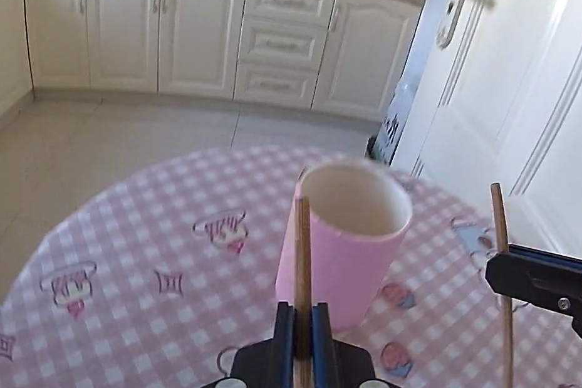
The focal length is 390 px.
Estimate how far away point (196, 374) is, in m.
0.251
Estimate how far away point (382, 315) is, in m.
0.319
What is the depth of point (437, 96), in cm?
82.8
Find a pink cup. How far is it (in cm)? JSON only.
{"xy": [361, 212], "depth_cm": 28.8}
